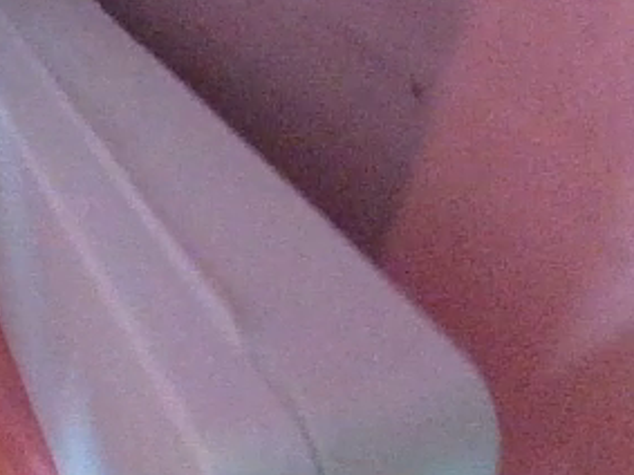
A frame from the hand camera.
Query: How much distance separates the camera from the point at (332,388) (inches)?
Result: It's about 2.7 in away.
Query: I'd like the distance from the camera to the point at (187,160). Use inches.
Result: About 3.7 in.
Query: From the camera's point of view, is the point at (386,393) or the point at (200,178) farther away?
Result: The point at (200,178) is deeper.
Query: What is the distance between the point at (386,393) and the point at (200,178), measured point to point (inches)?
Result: 1.3 in or so.
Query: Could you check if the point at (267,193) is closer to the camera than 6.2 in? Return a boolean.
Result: True
